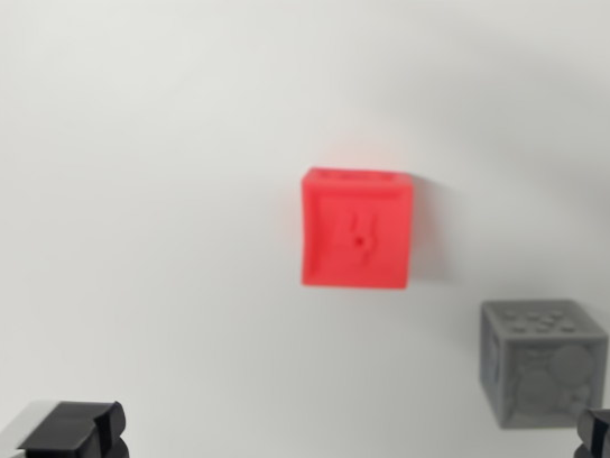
If someone at the camera is told to take the leftmost of the two, which do they pick, the grey cube located at (x=542, y=373) or the red cube located at (x=358, y=210)? -> the red cube
If someone who confuses left with right were asked to point at the object on the right here, which would they point at, the red cube located at (x=358, y=210) or the grey cube located at (x=542, y=373)? -> the red cube
